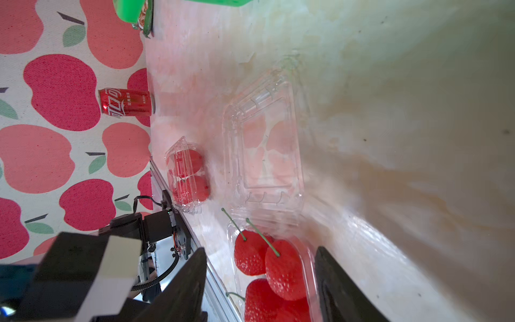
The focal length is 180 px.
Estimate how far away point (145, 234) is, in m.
0.401
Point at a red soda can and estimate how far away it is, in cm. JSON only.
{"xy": [122, 102], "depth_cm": 45.8}
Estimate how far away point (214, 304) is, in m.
0.300
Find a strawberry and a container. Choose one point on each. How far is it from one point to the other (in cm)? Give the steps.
Strawberry: at (294, 311), depth ≈ 12.6 cm
Container: at (188, 183), depth ≈ 26.5 cm
Difference across the image ≈ 14.2 cm
Depth difference = 26.5 - 12.6 = 13.9 cm
Total distance = sqrt(difference across the image^2 + depth difference^2) = sqrt(14.2^2 + 13.9^2) = 19.9 cm
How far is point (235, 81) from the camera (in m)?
0.190
